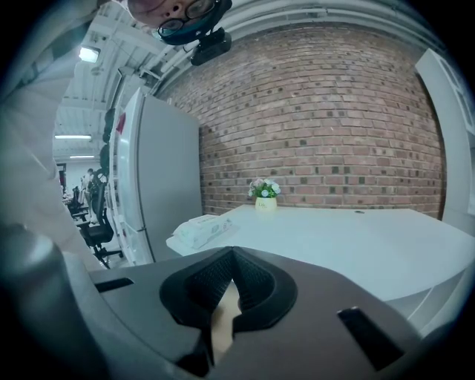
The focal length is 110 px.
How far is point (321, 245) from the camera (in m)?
0.248
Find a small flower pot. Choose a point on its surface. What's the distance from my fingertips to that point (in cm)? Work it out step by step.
Where the fingertips would meet: pixel (231, 242), depth ≈ 10.7 cm
Small flower pot: pixel (263, 203), depth ≈ 59.8 cm
Ahead = object depth - fingertip depth = 59.8 - 10.7 = 49.1 cm
Right of the fingertips ≈ 14.3 cm
Down from the fingertips ≈ 2.4 cm
Distance = √(ahead² + right² + down²) = √(49.1² + 14.3² + 2.4²) = 51.2 cm
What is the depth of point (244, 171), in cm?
77.4
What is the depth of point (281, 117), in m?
0.613
